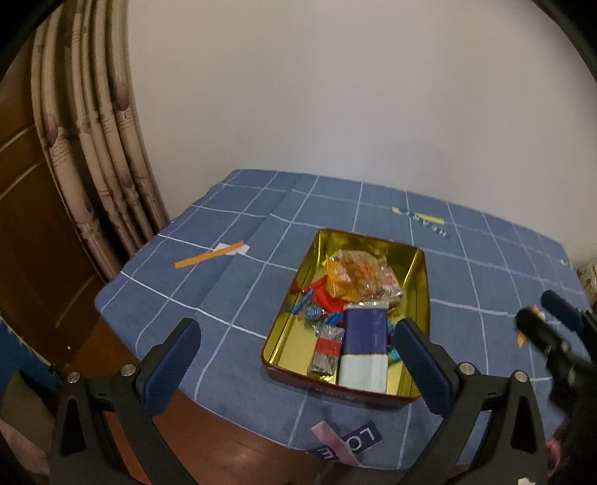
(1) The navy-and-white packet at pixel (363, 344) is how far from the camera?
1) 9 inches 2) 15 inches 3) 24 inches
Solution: 1)
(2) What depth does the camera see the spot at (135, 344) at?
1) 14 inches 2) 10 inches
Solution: 2)
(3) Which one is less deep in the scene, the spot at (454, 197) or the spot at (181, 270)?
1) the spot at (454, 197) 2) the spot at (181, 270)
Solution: 2)
